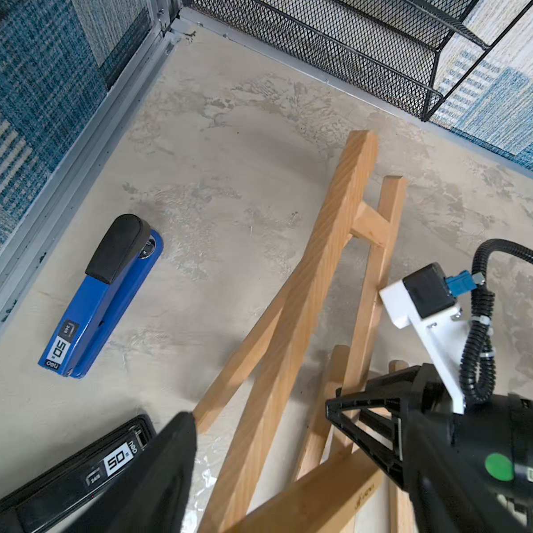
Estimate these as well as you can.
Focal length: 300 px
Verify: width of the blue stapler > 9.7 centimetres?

no

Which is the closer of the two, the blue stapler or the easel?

The closer one is the easel.

